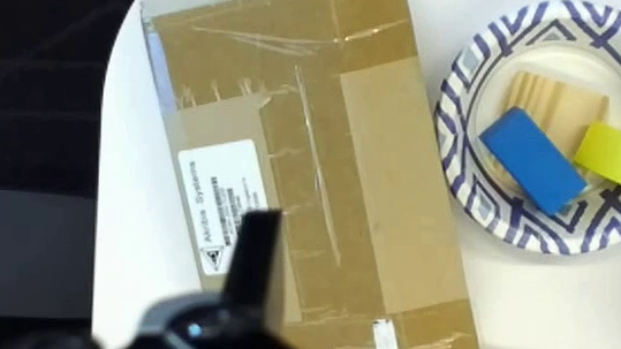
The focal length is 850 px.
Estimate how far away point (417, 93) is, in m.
0.47
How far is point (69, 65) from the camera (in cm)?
137.2
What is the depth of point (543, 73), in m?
0.53
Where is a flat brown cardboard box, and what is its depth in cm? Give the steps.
Location: (325, 166)
Edges: (184, 205), (438, 152)
Apparent size = sqrt((438 - 184)^2 + (205 - 152)^2) = 259 px
Real size ≈ 15.6 cm
Depth = focal length * real size / apparent size = 850 * 15.6 / 259 = 51.2 cm
